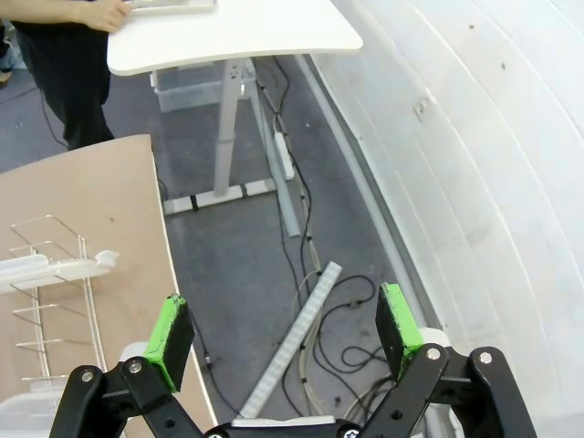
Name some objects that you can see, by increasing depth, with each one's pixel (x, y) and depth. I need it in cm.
white wire dish rack: [51, 252], 38.6 cm
white standing desk: [235, 31], 64.2 cm
black cable: [376, 387], 127.0 cm
white power strip: [313, 306], 134.0 cm
black cable: [163, 190], 141.0 cm
clear plastic bin: [181, 88], 149.7 cm
white power strip: [286, 161], 156.0 cm

